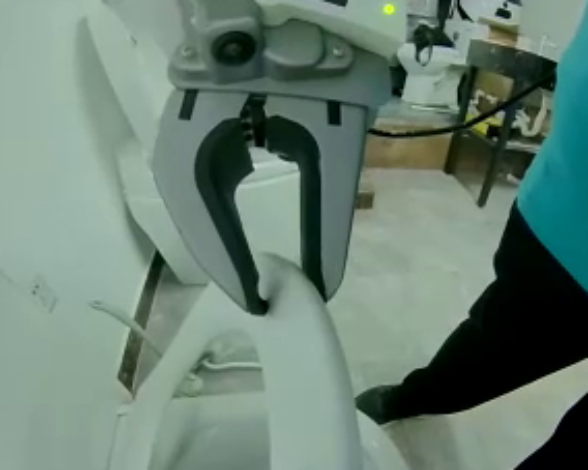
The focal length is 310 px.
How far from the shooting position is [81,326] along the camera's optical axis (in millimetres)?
699

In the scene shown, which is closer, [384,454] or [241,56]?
[241,56]

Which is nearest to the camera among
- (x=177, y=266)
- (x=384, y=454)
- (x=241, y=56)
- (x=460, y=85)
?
(x=241, y=56)

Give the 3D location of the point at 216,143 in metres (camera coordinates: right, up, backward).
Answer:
(-0.037, 0.045, -0.157)

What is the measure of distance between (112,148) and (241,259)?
1022 millimetres

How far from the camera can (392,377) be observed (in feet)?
2.649

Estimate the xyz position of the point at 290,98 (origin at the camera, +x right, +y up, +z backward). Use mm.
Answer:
(-2, 67, -155)

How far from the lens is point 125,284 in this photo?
0.966 meters

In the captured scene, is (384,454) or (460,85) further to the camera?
(460,85)

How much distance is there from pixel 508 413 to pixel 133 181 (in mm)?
1356

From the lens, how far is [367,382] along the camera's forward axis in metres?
0.805

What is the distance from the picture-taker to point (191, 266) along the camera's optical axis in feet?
3.705

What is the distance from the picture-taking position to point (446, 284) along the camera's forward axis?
3.589 ft

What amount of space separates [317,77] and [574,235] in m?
0.291

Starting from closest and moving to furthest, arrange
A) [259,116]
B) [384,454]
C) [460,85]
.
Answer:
[259,116], [384,454], [460,85]

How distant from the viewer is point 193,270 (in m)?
1.144

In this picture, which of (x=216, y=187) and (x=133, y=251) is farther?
(x=133, y=251)

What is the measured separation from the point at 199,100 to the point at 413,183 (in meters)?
1.739

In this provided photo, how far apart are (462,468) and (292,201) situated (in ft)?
3.164

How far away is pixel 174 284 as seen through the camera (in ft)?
3.931

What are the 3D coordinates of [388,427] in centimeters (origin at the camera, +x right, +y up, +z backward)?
(25.4, -50.7, -69.9)

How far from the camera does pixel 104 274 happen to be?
85.6cm

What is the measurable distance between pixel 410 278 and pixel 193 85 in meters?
1.117
